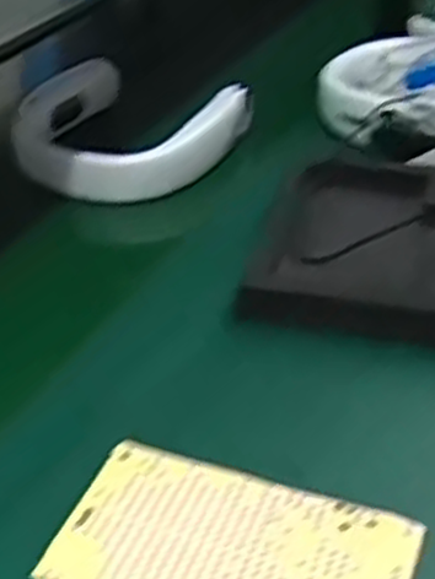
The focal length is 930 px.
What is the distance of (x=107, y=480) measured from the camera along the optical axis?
542 millimetres

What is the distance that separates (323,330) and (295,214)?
6.00 inches

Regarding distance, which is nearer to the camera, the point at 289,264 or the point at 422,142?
the point at 289,264

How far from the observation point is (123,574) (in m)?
0.48

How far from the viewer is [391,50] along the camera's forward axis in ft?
3.20

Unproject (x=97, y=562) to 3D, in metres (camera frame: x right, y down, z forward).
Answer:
(-0.065, 0.148, 0.489)

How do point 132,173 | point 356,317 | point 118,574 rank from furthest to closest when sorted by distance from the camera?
1. point 132,173
2. point 356,317
3. point 118,574

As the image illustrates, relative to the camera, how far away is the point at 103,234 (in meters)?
0.86

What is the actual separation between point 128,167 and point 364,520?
16.56 inches

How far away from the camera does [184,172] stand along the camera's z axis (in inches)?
33.24

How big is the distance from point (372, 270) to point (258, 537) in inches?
9.33

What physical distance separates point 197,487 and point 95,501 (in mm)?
60

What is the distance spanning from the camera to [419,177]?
805 mm

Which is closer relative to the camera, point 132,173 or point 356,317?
point 356,317

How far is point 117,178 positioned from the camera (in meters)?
0.83

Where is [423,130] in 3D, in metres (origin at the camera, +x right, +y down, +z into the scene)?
(0.180, -0.136, 0.858)

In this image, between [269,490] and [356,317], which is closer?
[269,490]

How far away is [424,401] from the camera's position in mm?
697

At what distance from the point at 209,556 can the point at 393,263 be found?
270mm

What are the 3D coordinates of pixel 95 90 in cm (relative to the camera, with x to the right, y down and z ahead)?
(-12.5, -20.0, 98.5)

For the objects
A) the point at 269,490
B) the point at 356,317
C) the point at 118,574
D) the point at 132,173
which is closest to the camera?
the point at 118,574

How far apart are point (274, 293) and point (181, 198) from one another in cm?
21.2

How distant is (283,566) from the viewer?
1.614ft
